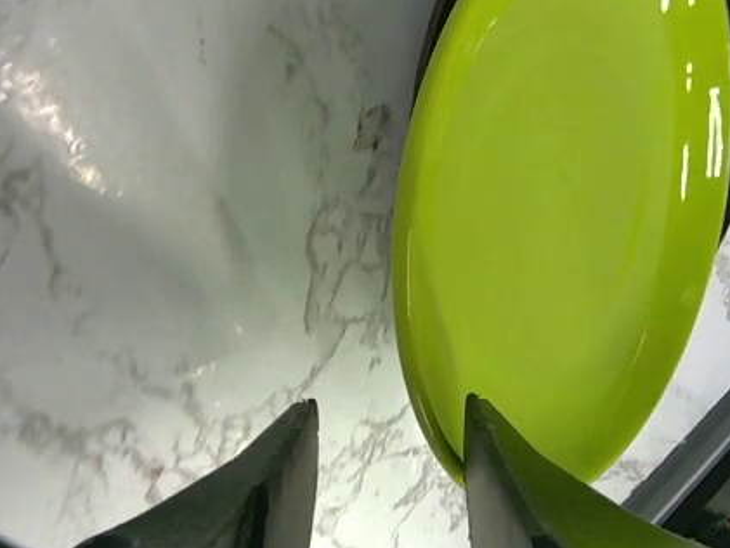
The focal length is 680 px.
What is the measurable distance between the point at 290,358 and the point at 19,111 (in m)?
0.081

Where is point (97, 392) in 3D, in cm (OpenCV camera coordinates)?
(-5.7, 2.5, 14.5)

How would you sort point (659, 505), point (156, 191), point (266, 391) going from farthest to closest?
point (659, 505) > point (266, 391) > point (156, 191)

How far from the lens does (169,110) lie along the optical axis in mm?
138

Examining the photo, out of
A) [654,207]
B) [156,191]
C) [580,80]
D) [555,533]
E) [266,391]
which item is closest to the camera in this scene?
[555,533]

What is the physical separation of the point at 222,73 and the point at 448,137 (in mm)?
57

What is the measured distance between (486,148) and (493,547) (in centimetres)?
11.0

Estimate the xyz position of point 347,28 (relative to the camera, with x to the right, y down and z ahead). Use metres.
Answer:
(-0.004, -0.054, 0.157)

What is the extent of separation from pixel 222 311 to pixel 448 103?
6.8cm

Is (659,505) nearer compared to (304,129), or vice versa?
(304,129)

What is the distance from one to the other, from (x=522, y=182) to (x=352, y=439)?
87 mm

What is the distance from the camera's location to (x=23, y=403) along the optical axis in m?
0.136

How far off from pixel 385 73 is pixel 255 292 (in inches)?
2.38

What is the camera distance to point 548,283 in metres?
0.203

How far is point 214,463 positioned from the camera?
16.8cm

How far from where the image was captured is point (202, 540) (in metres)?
0.075

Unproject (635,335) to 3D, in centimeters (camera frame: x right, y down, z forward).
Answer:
(9.3, 2.1, 22.9)

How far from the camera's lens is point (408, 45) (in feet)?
0.551

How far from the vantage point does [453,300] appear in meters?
0.179

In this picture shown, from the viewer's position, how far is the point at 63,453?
0.144 m

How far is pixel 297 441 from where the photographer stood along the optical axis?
117 millimetres

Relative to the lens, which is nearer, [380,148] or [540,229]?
[380,148]

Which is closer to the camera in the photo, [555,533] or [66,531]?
[555,533]
